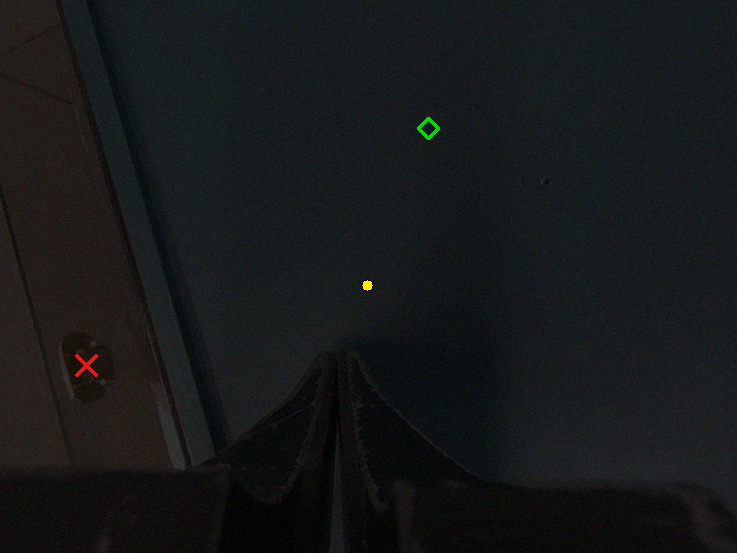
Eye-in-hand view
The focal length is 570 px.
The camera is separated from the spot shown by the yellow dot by 143 mm.
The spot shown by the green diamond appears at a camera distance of 138 mm.
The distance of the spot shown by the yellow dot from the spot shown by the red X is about 260 mm.
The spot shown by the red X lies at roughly 333 mm from the camera.
